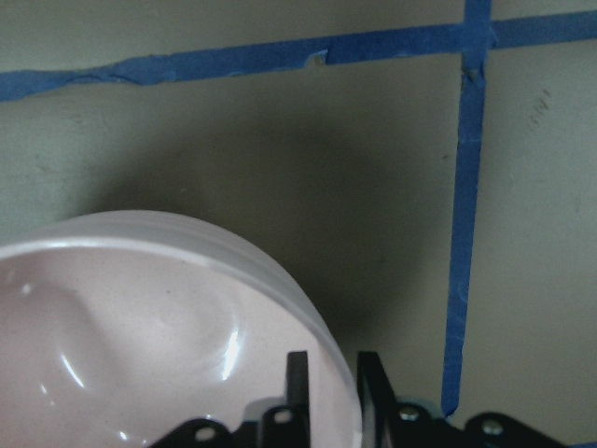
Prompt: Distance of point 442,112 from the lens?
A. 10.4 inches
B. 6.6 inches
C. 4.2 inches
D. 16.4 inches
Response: B. 6.6 inches

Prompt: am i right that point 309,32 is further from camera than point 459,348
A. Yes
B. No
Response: B. No

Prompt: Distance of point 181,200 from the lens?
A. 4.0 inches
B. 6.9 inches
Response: B. 6.9 inches

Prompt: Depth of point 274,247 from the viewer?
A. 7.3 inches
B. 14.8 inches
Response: A. 7.3 inches

